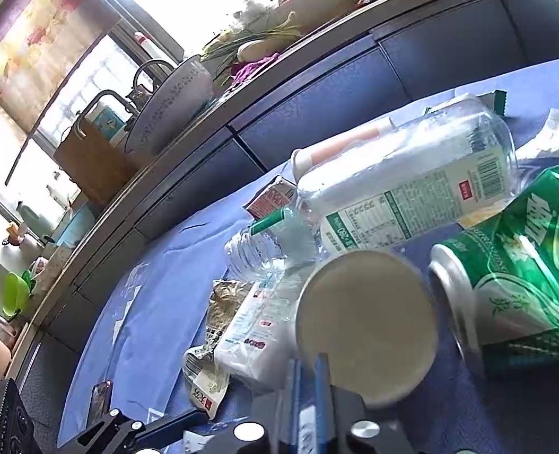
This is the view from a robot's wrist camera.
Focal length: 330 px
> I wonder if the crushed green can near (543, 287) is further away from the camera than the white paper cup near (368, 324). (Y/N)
N
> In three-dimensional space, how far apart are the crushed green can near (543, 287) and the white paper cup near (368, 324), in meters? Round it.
Roughly 0.08 meters
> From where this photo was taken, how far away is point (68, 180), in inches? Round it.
Roughly 52 inches
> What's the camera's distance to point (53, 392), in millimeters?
Roughly 938 millimeters
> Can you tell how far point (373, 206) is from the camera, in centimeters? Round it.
Roughly 18 centimeters
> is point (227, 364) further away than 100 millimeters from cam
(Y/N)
Y
